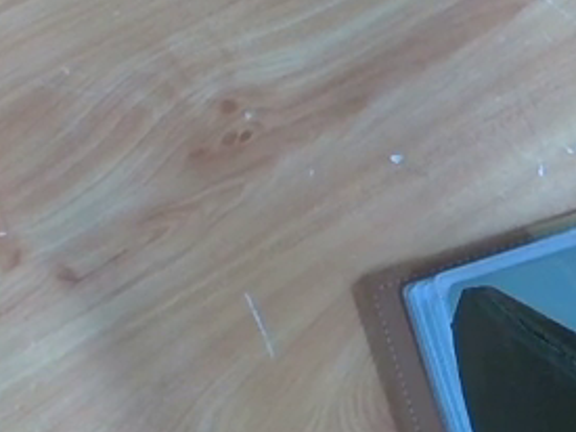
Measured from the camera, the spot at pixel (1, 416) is 301 mm away.
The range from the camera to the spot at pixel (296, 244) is 305 mm.
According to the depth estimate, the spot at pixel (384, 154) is 306 mm from the camera.
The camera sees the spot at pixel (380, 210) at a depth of 306 mm.
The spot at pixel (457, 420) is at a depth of 296 mm.
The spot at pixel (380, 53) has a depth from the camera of 306 mm.
